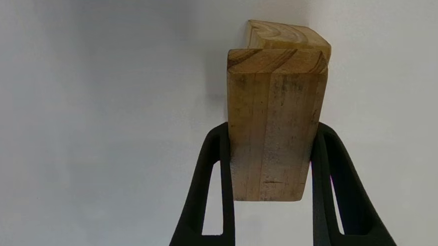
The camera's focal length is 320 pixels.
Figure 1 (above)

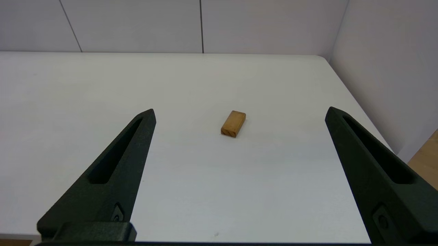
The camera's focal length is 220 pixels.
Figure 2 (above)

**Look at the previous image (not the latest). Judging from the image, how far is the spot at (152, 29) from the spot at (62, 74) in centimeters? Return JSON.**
{"result_cm": 5.2}

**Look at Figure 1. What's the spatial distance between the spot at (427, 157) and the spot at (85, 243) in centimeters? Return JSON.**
{"result_cm": 23.5}

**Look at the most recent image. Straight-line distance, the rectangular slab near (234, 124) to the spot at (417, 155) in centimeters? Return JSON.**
{"result_cm": 34.0}

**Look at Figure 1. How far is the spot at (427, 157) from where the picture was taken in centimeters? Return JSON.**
{"result_cm": 20.4}

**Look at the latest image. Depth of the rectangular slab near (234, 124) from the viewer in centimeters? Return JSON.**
{"result_cm": 37.6}

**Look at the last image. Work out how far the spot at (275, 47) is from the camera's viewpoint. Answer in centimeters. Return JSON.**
{"result_cm": 62.7}

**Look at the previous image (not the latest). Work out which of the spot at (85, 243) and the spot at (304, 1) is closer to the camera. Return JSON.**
{"result": "spot at (304, 1)"}

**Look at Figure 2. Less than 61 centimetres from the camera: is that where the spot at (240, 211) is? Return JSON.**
{"result": true}

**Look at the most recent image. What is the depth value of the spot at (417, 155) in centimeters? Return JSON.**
{"result_cm": 39.9}

